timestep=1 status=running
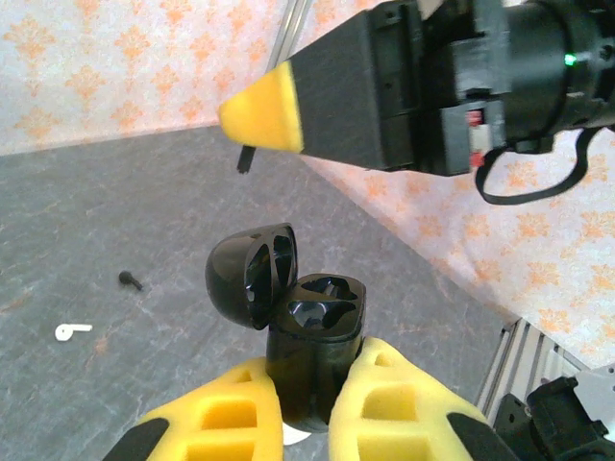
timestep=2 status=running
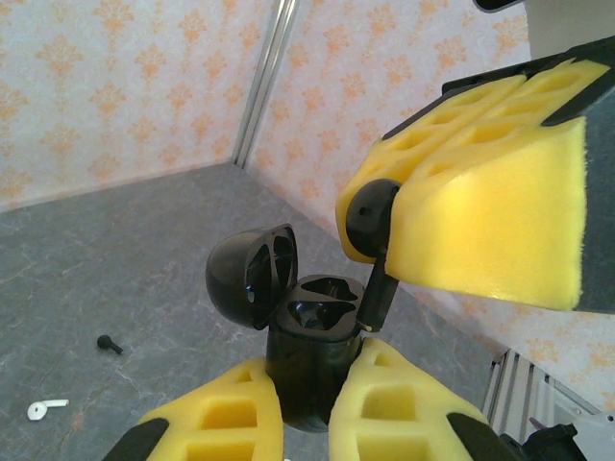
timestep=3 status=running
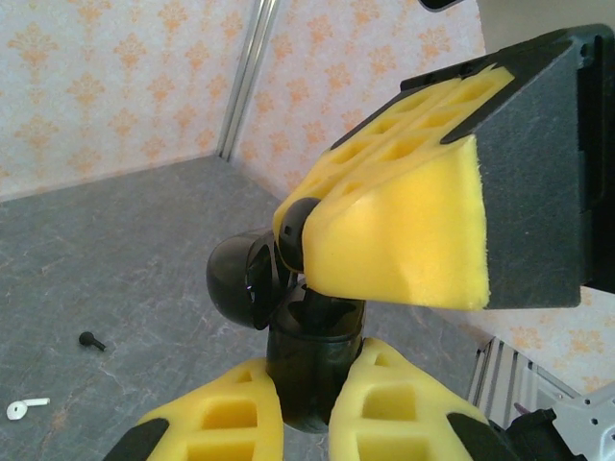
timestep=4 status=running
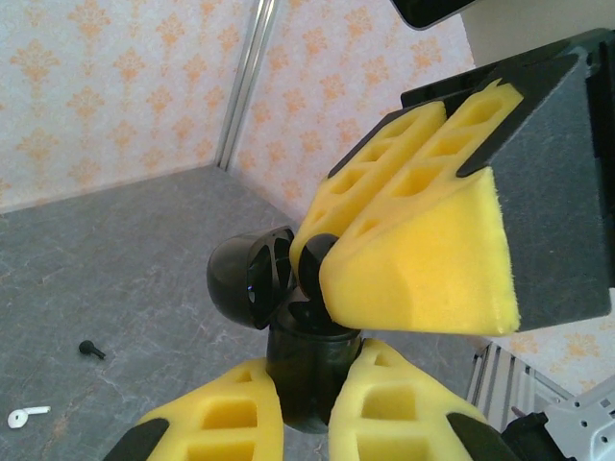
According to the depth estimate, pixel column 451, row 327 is 74 mm from the camera.
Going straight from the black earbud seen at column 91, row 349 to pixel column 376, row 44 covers 661 mm.
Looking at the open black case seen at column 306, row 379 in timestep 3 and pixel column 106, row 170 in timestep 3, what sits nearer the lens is the open black case seen at column 306, row 379 in timestep 3.
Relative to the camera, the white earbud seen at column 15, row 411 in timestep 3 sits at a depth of 357 mm.
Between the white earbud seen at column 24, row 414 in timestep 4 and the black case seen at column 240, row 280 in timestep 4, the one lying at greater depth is the white earbud.
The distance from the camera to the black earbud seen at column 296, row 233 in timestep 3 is 77 mm.
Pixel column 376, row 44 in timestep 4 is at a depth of 687 mm.
